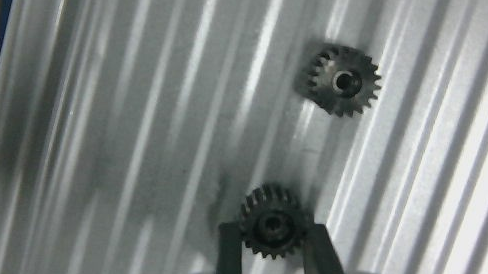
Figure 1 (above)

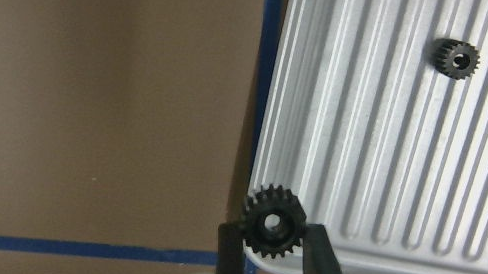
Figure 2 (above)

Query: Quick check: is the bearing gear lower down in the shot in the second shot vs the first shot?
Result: Yes
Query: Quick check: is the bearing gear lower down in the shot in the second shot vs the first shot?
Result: Yes
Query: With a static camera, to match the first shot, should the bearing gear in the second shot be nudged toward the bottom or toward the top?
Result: Toward the top
